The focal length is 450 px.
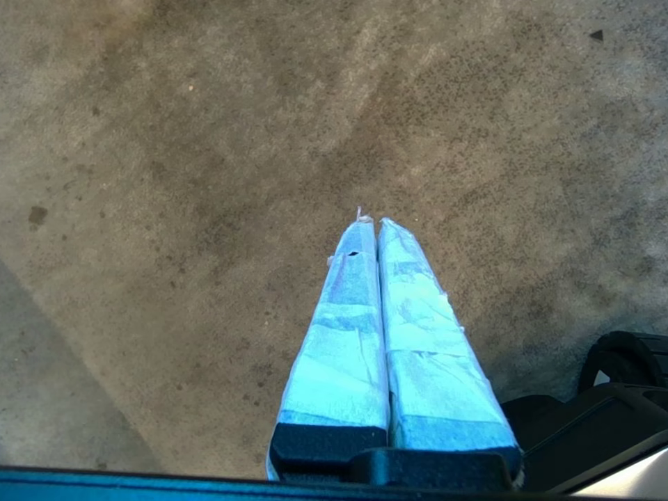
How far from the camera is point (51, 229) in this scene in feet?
1.674

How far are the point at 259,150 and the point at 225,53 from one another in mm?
105

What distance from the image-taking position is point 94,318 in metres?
0.530

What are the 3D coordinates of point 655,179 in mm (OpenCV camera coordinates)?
(352, -78, 494)

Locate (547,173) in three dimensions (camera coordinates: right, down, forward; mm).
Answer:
(233, -84, 494)

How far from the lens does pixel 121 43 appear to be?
471mm

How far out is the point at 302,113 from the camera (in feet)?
1.586

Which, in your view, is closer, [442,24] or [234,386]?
[442,24]

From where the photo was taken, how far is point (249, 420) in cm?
55.4

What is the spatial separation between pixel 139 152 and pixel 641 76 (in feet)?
1.773

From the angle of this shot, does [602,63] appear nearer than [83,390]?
Yes

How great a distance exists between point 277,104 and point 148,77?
0.139m

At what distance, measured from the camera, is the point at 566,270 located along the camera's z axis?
1.690 ft

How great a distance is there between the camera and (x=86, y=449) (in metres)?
0.564

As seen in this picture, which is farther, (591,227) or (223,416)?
(223,416)

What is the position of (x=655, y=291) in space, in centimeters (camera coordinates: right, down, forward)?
(37.1, 4.7, 51.9)

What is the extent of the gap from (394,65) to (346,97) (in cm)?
6.0

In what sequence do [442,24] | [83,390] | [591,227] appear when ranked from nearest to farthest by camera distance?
[442,24] → [591,227] → [83,390]

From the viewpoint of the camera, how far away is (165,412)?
1.813ft

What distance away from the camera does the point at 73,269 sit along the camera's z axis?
1.701 feet

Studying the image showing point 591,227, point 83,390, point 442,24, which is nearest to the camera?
point 442,24

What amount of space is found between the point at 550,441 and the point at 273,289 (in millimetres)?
312

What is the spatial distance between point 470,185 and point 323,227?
16.8 centimetres
